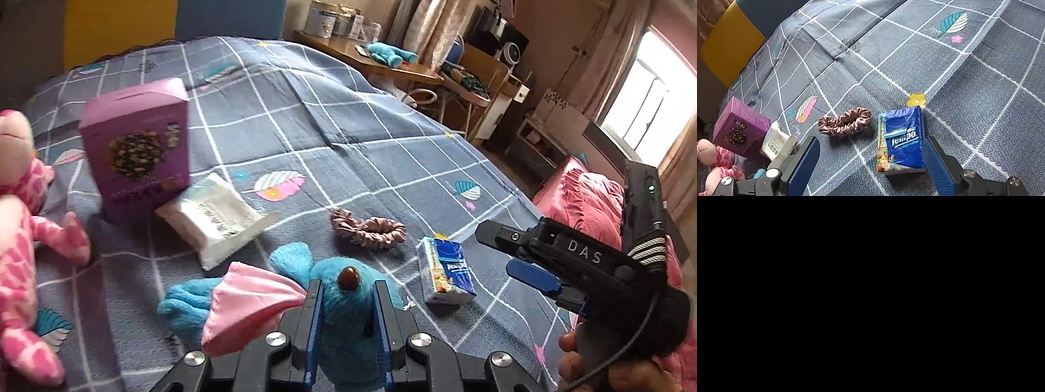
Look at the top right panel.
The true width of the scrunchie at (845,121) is 3 cm.
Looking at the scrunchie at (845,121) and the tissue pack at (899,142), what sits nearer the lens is the tissue pack.
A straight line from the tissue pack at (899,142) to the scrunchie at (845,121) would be 10 cm long.
